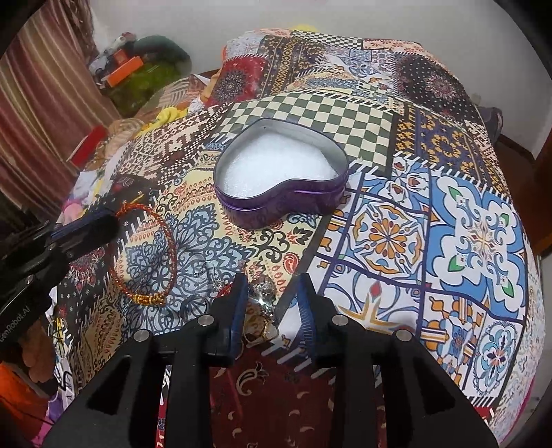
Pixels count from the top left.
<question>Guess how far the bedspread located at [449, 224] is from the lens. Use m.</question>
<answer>0.131</answer>
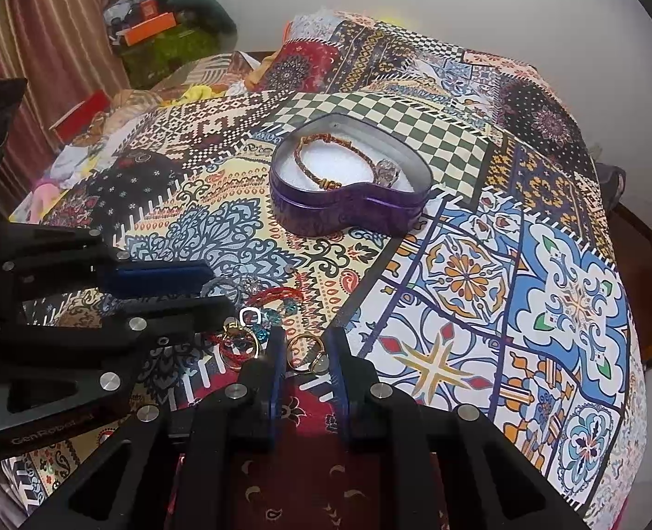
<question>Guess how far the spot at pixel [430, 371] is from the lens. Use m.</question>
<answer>0.118</answer>
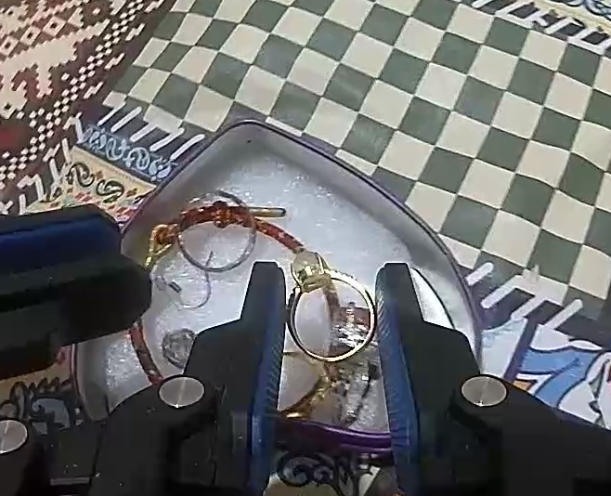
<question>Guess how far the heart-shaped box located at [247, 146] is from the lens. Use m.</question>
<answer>0.162</answer>
